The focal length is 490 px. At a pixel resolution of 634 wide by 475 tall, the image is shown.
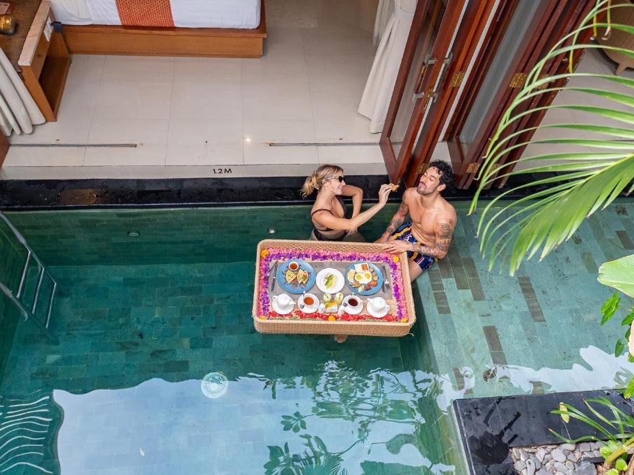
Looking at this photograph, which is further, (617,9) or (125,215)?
(617,9)

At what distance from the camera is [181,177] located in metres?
4.20

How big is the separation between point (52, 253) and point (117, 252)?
54 centimetres

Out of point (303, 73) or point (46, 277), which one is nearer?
point (46, 277)

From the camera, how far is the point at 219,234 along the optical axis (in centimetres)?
426

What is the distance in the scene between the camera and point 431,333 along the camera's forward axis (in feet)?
12.0

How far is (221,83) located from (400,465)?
3.97 m

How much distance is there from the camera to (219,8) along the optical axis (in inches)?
199

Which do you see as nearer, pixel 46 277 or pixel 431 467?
pixel 431 467

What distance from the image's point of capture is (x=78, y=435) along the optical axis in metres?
3.49

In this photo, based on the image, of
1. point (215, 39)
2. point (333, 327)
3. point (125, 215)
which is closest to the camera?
point (333, 327)

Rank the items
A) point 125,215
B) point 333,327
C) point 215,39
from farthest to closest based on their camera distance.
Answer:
point 215,39 > point 125,215 > point 333,327

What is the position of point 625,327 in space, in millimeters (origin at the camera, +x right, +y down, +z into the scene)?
(2418, 702, 3820)

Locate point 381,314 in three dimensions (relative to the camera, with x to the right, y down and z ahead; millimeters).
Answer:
(438, 523, 3296)

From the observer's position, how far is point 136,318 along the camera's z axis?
4053mm

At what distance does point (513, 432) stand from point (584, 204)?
2.29 meters

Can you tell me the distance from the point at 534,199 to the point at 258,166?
245 cm

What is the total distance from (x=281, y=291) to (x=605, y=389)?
2.35 meters

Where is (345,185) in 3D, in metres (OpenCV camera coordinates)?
(0.23, -0.42, 3.92)

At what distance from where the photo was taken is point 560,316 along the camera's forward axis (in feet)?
12.5

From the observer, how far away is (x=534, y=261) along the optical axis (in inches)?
164

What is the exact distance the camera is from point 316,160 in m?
4.48

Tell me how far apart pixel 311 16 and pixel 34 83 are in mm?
3391
